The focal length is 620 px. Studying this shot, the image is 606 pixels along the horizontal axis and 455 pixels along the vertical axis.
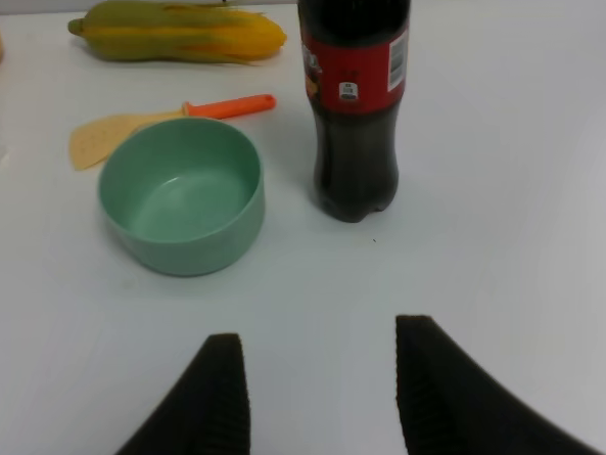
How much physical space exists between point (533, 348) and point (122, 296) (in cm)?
27.2

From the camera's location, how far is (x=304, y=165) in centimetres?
49.7

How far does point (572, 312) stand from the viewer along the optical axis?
1.333 ft

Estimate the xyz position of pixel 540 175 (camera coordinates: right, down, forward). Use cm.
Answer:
(18.2, -4.0, 48.1)

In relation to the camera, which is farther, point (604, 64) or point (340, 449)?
point (604, 64)

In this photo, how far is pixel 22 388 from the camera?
0.389m

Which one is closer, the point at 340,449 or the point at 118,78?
the point at 340,449

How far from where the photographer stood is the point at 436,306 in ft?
1.356

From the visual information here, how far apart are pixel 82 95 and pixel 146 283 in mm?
218

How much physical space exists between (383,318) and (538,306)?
101 mm

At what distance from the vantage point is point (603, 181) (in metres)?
0.475

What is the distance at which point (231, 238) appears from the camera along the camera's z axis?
0.410 metres

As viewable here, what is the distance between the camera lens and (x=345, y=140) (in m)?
0.385

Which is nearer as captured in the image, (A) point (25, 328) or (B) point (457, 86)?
(A) point (25, 328)

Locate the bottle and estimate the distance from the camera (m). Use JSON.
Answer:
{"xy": [355, 98], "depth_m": 0.352}

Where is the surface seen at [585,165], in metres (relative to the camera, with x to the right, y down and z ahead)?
(0.218, -0.048, 0.485)

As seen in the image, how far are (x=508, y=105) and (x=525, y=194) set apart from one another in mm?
99

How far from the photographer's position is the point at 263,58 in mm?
581
